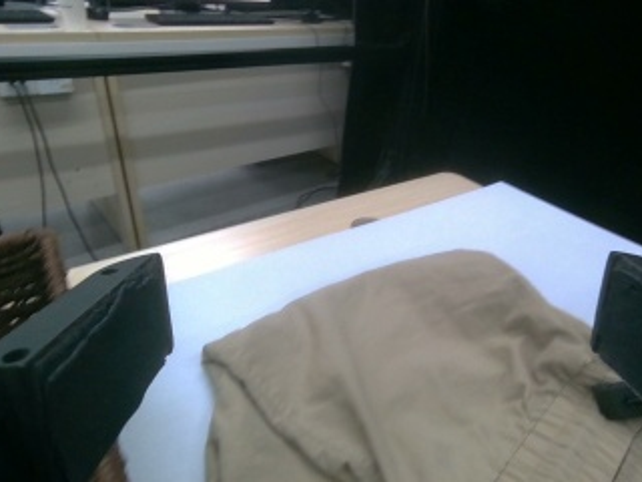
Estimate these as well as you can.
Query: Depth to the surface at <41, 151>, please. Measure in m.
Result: 1.246 m.
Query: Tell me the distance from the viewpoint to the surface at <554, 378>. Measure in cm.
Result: 34.0 cm.
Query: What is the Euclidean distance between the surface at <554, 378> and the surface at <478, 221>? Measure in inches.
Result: 10.0 in.
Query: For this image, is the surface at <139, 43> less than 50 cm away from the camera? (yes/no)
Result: No.
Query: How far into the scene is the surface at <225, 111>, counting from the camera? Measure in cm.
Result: 156.5 cm.
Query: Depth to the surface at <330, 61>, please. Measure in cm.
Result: 132.6 cm.
